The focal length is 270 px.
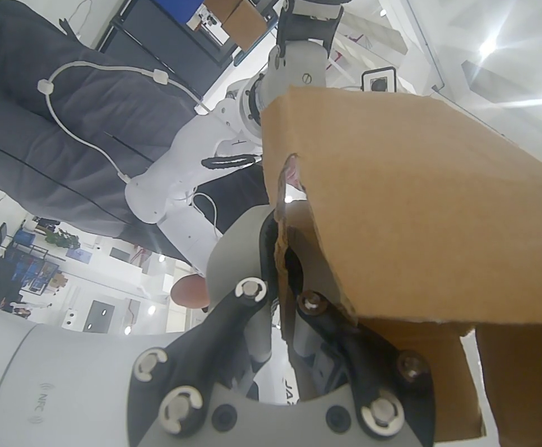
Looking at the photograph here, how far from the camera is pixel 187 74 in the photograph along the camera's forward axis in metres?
3.728

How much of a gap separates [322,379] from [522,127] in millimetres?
5973

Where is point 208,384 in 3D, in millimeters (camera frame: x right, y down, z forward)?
(-15, 40, 65)

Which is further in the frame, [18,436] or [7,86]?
[7,86]

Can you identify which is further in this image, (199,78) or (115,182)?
(199,78)

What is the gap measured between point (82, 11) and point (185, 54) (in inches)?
51.21

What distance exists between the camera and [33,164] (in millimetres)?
607

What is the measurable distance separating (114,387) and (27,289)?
5.187m

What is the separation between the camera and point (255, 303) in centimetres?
8.5

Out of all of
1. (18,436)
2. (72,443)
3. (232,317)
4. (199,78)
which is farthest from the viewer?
(199,78)

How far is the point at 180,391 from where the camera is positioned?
0.060 m

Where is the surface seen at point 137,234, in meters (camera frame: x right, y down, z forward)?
(-0.387, 0.033, 0.791)

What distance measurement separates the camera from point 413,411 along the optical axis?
0.193 ft

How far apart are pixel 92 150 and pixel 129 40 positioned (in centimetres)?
378.5

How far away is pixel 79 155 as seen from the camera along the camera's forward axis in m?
0.650

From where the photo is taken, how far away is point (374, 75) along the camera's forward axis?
0.895 feet

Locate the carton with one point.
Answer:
(411, 206)

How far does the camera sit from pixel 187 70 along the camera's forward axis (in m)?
3.704
